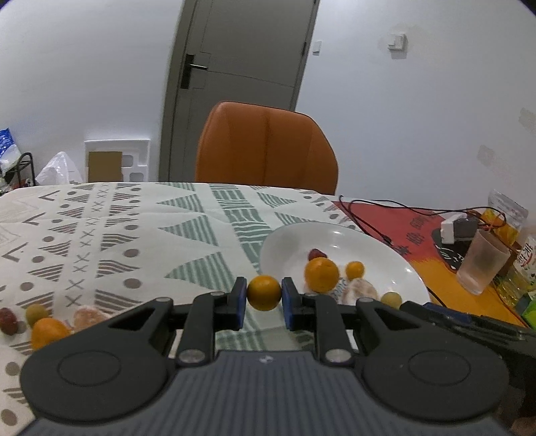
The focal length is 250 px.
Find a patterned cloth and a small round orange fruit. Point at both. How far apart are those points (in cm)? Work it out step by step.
Patterned cloth: at (110, 241), depth ≈ 25.6 cm
Small round orange fruit: at (264, 291), depth ≈ 13.4 cm
Difference in the image plane ≈ 18.6 cm
Depth difference = 25.6 - 13.4 = 12.2 cm
Total distance = √(difference in the image plane² + depth difference²) = √(18.6² + 12.2²) = 22.2 cm
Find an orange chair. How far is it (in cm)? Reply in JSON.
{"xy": [264, 147], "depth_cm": 75.7}
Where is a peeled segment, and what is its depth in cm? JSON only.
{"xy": [89, 317], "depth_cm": 15.7}
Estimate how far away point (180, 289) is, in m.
0.229
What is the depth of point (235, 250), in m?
0.305
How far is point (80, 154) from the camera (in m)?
1.272
